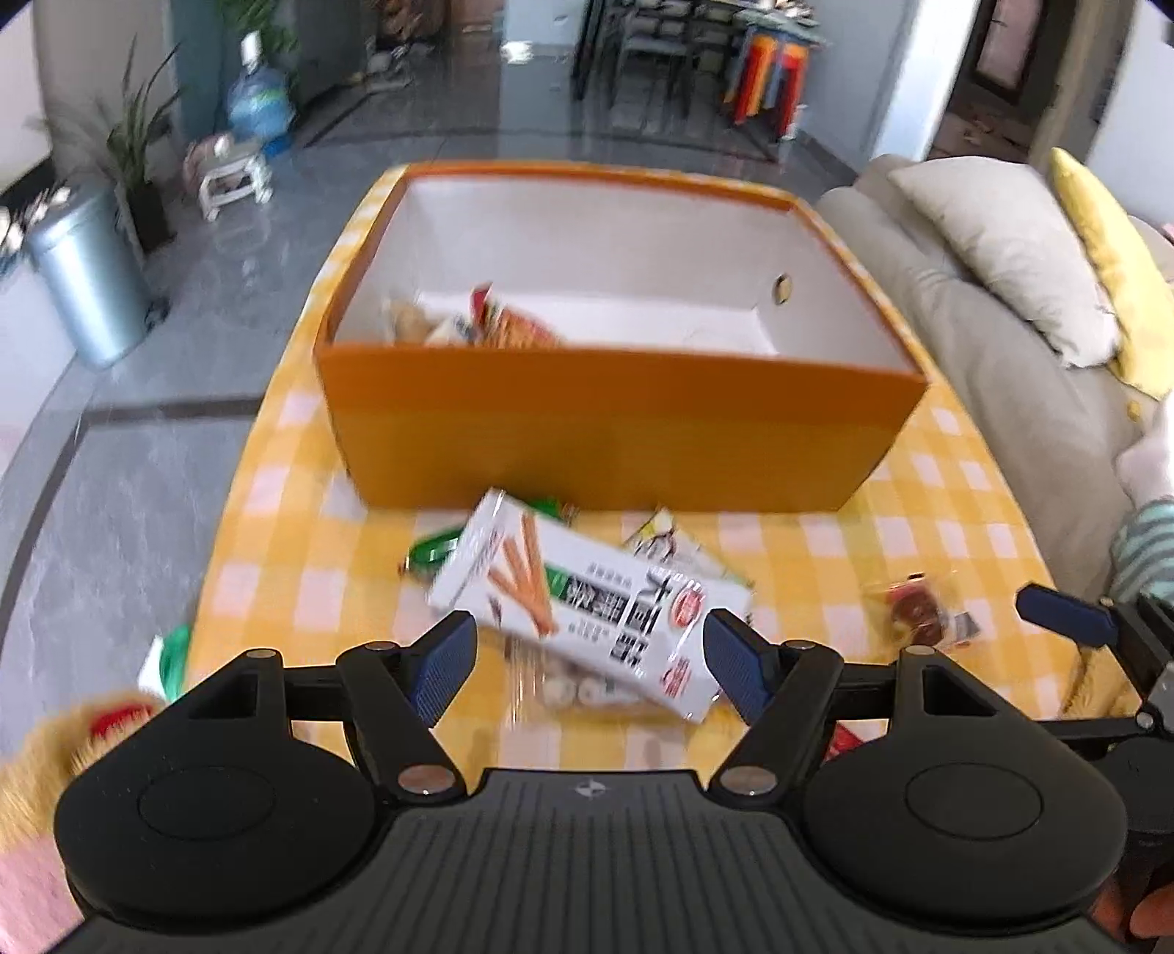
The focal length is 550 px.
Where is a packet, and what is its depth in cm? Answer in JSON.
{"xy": [625, 617], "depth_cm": 22.4}
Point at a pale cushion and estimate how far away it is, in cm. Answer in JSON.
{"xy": [996, 213], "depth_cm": 53.9}
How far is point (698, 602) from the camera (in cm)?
22.5
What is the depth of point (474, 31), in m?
3.573
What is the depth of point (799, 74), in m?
1.880
